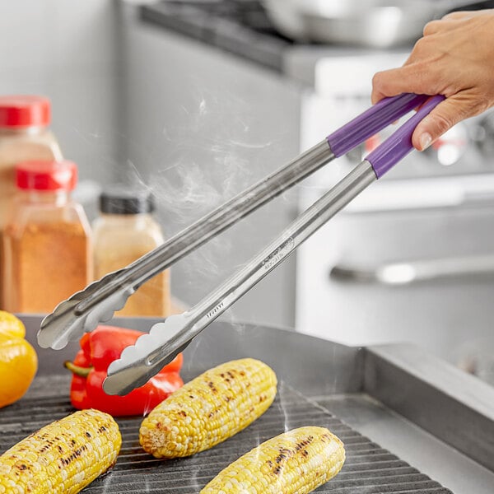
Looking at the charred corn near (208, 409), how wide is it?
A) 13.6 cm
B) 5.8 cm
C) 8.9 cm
B
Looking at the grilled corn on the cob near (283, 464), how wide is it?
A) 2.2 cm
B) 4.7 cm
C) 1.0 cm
B
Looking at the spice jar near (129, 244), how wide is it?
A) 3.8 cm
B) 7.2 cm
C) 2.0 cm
B
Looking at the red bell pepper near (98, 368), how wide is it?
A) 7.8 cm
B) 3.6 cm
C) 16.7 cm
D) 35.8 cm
A
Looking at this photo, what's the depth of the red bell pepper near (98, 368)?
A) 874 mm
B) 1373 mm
B
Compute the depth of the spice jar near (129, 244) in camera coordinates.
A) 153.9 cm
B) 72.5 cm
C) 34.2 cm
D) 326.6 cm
A
